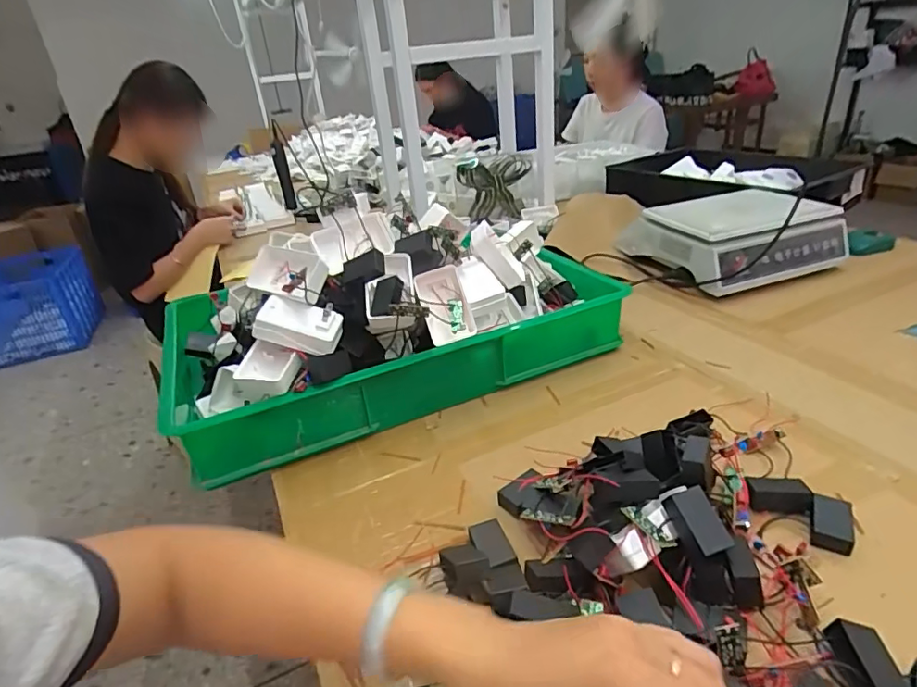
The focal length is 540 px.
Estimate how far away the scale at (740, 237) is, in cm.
97.4
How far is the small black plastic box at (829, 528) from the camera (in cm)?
45.6
